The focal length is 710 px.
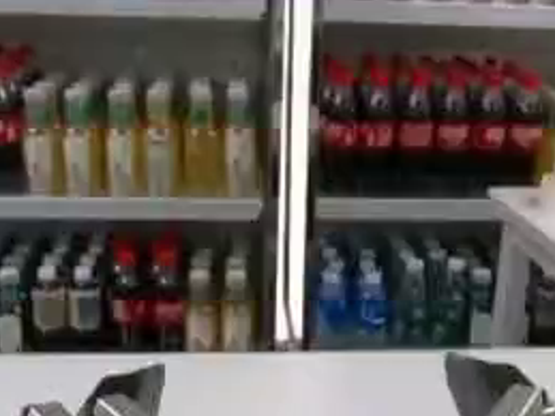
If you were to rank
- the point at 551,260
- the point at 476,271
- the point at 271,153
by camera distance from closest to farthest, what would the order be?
the point at 551,260 < the point at 271,153 < the point at 476,271

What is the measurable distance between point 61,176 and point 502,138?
2.688ft

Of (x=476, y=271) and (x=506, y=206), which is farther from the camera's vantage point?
(x=476, y=271)

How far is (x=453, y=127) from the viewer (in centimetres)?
132.0

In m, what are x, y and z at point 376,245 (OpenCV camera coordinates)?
(0.213, 0.081, 1.526)

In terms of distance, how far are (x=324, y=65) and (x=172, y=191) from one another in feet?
1.235

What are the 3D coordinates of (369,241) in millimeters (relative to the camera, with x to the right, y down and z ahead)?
(201, 73, 1537)

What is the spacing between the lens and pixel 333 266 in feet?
4.607

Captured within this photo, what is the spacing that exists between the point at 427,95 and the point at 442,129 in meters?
0.069

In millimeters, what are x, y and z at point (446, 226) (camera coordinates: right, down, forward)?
(375, 41, 1560)

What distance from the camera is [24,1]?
122.2 cm

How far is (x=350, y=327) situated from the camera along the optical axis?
1376mm

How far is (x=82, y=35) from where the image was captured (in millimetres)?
1562

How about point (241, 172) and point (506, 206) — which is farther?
point (241, 172)

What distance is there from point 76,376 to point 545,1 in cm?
112.5

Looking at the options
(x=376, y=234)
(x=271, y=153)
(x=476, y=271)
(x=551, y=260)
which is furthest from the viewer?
(x=376, y=234)

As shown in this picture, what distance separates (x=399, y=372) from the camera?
21.97 inches

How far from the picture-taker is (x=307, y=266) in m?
1.230

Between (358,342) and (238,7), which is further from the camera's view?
(358,342)

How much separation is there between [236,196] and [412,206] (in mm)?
326

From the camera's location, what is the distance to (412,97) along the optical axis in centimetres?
131.5

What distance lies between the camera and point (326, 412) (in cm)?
49.8

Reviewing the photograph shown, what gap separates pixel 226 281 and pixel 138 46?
582 mm
